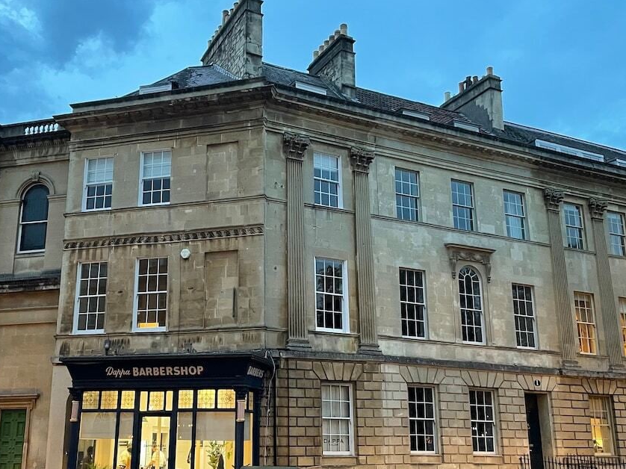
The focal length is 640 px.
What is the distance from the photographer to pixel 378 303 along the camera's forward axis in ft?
70.4

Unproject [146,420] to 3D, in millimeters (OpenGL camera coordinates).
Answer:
(-4639, -5204, -17336)

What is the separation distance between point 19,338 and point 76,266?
13.7ft

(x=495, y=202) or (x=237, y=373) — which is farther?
(x=495, y=202)

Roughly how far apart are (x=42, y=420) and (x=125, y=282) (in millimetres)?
5904

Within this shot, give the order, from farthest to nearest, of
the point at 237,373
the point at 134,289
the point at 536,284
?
the point at 536,284
the point at 134,289
the point at 237,373

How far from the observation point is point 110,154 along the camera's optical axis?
71.9 ft

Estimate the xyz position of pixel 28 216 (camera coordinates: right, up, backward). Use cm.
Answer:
(-1098, 72, -2400)

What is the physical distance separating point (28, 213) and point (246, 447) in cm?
1313

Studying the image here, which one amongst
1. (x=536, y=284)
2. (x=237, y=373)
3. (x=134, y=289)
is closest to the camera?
(x=237, y=373)

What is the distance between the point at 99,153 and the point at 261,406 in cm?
1045

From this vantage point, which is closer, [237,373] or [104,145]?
[237,373]

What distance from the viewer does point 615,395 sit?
82.6 feet

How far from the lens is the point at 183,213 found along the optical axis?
20.7 meters

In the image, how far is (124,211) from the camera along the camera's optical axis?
69.2 ft

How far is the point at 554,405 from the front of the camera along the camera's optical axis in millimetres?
23635

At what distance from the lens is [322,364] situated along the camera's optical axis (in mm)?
19614

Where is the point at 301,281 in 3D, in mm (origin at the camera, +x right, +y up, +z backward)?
(-375, -1499, -20185)

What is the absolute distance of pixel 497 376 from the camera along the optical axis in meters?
22.8

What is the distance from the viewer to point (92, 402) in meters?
17.8

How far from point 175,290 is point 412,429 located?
8.97 m

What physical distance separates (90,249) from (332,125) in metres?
9.29
